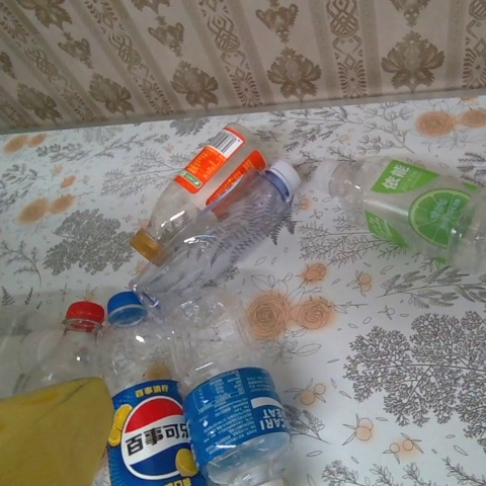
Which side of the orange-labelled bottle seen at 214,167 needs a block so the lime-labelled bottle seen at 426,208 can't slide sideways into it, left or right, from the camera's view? right
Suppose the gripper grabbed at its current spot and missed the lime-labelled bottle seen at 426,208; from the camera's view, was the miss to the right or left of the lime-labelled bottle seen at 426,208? left
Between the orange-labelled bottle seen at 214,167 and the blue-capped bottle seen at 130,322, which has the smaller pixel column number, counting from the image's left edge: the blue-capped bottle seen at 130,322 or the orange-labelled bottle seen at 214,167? the blue-capped bottle
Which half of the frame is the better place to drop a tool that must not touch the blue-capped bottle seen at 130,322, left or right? right
